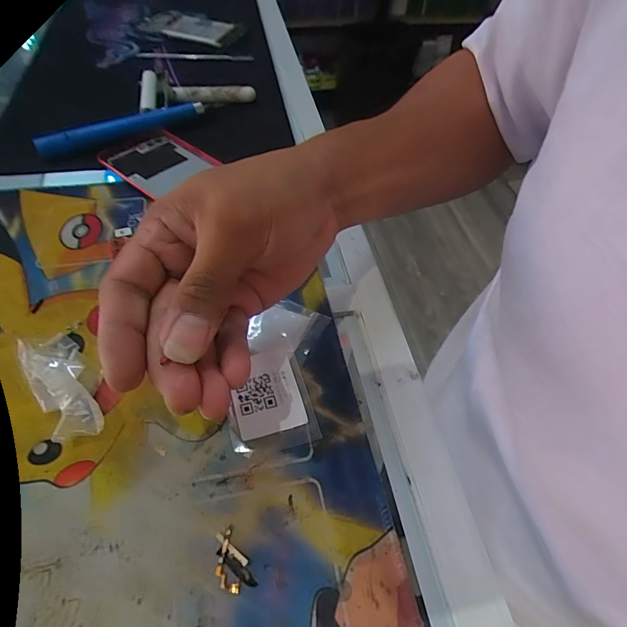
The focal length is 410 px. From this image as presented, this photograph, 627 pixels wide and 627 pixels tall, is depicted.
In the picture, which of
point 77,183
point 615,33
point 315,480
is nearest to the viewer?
point 615,33

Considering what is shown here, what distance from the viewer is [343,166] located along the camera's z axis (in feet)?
0.79

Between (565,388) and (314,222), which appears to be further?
(314,222)

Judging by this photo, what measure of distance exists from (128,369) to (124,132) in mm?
318

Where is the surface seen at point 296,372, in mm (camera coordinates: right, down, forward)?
(-11, 37, 263)

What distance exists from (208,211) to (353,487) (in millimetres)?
161

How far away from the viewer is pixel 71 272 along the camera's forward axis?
0.30 meters

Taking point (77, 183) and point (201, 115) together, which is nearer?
point (77, 183)

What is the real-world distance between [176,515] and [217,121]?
1.247 ft

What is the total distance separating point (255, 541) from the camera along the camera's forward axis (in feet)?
0.68

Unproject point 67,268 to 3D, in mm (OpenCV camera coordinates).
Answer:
(-181, -33, 304)

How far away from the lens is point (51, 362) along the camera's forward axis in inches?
9.67

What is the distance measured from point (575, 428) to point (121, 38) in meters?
0.64

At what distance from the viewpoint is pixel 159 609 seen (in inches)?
7.37

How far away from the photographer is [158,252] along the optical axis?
0.19 metres

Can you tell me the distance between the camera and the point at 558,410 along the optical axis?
18.6cm

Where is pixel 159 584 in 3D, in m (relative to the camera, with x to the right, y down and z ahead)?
(-0.072, 0.126, 0.193)

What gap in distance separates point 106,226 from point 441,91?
0.912 feet

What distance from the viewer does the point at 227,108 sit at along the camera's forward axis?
0.44m

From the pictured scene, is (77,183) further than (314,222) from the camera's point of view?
Yes

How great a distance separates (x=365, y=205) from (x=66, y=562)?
248mm

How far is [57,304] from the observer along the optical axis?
0.28m

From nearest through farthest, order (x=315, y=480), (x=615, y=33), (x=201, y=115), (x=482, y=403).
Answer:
(x=615, y=33) → (x=315, y=480) → (x=482, y=403) → (x=201, y=115)
